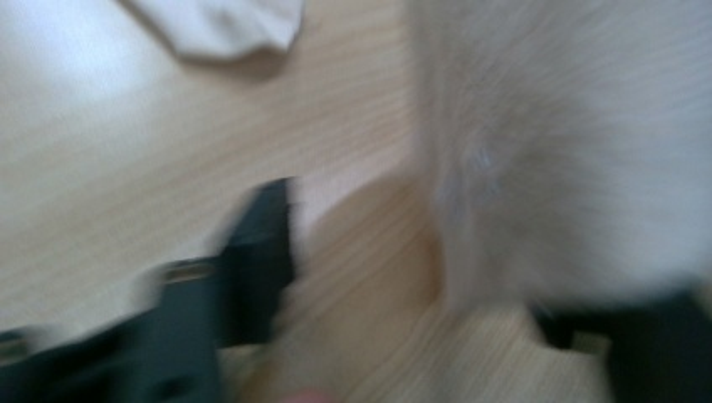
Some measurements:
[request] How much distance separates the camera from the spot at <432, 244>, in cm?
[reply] 14.0 cm from the camera.
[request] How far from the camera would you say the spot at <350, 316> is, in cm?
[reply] 11.6 cm from the camera.
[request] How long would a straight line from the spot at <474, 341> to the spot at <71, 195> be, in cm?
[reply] approx 14.1 cm
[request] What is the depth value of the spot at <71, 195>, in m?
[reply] 0.118 m, roughly.
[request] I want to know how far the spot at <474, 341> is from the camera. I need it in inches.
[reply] Approximately 4.8 in.
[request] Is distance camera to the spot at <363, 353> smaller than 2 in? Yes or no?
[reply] no
